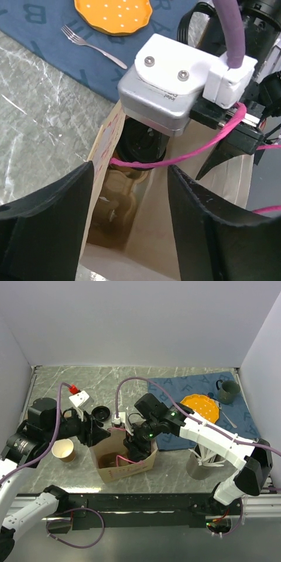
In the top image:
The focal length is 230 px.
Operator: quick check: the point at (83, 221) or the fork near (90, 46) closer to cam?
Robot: point at (83, 221)
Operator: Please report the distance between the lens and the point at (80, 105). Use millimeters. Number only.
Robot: 478
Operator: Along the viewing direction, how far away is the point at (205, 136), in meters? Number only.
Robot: 0.320
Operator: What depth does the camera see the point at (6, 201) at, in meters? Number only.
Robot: 0.385
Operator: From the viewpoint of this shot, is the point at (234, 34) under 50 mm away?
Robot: no
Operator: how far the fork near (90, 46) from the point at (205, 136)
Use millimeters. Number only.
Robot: 354
